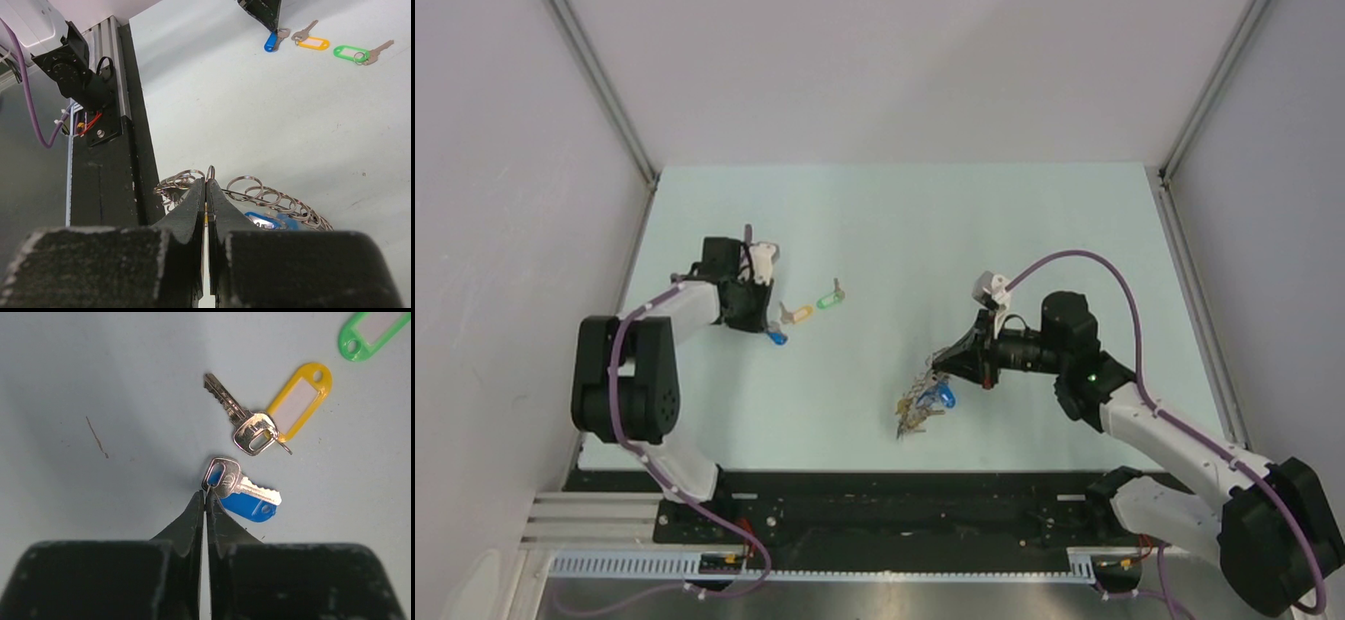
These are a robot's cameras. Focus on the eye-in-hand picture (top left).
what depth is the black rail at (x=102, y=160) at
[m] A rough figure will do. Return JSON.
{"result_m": 0.43}

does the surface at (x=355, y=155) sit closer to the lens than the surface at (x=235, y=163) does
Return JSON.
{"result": true}

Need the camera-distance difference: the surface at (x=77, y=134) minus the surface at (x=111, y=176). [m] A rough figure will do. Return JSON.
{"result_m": 0.08}

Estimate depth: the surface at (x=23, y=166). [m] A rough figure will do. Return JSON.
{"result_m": 0.50}

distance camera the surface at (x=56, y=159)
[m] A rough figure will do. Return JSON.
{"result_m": 0.48}

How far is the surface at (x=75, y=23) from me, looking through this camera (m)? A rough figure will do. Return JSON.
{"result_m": 0.66}

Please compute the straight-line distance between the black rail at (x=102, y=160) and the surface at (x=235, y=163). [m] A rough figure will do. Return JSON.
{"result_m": 0.23}

